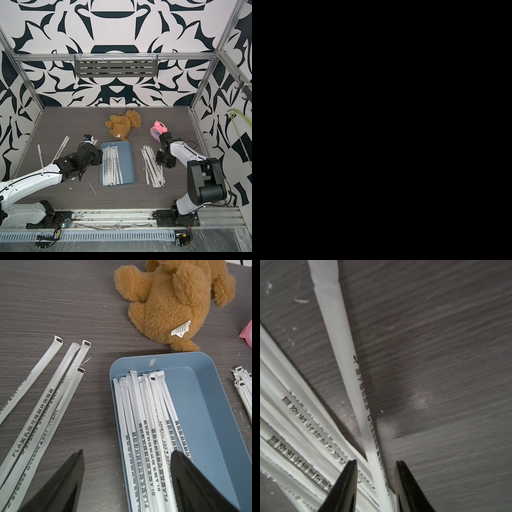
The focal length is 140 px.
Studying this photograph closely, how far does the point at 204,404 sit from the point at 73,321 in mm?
280

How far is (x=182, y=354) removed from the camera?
24.2 cm

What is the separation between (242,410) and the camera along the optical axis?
28.3 centimetres

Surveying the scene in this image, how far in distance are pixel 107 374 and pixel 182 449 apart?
0.544 feet

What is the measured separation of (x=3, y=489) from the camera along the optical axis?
167mm

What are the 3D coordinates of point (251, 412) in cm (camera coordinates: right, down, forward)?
(23.9, 4.8, 27.4)

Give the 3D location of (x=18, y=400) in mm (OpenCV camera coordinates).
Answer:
(-153, 20, 200)

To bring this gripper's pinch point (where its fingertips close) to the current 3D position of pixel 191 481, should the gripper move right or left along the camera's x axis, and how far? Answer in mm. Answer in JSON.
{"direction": "right", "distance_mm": 33}

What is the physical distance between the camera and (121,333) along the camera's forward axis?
0.274 meters

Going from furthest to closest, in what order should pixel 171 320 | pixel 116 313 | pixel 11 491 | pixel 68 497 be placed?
pixel 116 313 > pixel 171 320 > pixel 11 491 > pixel 68 497

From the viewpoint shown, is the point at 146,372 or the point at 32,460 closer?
the point at 32,460

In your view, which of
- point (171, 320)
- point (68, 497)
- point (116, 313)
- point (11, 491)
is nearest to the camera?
point (68, 497)

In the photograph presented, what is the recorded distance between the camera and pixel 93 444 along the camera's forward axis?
0.674 feet

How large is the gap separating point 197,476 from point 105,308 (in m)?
0.295

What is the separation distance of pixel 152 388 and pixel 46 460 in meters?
0.182

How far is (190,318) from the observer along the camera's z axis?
206 mm

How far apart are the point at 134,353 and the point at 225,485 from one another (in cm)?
24.9

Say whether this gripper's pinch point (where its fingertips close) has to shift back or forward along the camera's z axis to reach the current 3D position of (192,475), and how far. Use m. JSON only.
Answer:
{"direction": "back", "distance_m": 0.025}

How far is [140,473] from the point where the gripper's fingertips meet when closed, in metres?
0.123

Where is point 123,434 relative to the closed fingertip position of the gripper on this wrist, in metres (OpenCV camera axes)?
(-0.002, 0.016, 0.105)

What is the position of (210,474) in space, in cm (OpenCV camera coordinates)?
(13.1, 12.8, 22.3)

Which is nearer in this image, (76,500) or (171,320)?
(76,500)

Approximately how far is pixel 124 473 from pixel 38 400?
155mm

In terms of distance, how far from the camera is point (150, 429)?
0.222m

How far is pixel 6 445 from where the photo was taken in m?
0.182

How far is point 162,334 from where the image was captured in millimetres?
237
